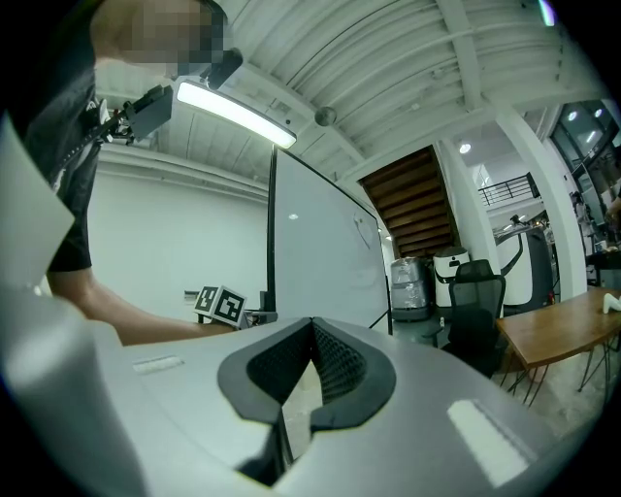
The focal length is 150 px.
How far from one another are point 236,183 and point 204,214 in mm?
638

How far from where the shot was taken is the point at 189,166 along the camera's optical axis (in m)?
1.42

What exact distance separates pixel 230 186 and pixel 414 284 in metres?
3.20

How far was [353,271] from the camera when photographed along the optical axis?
80.3 centimetres

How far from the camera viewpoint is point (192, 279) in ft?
5.06

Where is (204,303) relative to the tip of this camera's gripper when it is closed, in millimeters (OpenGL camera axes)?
(-199, -57, -129)

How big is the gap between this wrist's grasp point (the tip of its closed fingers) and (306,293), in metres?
0.42

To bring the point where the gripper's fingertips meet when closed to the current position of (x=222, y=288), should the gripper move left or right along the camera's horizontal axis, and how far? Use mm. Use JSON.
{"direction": "left", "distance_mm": 163}

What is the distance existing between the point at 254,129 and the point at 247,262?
1.73m

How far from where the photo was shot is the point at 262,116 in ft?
3.32

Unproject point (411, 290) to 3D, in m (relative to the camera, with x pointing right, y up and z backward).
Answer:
(1.631, -0.722, -2.057)

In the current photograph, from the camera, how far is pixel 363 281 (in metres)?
0.88

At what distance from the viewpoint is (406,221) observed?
8.316 feet

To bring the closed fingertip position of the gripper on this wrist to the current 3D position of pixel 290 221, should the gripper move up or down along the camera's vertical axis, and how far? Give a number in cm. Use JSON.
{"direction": "up", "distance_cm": 14.2}

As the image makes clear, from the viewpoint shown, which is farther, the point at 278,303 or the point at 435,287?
the point at 435,287

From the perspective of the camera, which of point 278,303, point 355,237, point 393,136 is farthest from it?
point 393,136

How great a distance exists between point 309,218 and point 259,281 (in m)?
1.86

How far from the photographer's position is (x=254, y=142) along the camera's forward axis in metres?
1.60

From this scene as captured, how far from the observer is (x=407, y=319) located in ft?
6.57

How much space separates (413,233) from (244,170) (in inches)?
132.77

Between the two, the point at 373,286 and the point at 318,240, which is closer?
the point at 318,240

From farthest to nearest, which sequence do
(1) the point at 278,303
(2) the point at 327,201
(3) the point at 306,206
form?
(2) the point at 327,201 → (3) the point at 306,206 → (1) the point at 278,303

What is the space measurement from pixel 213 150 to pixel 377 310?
2622 mm

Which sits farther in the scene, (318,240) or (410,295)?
(410,295)

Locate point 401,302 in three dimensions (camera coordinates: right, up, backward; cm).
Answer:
(150.7, -94.2, -215.0)

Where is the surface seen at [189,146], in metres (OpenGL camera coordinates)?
(-1.629, 1.344, -1.394)

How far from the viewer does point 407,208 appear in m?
2.36
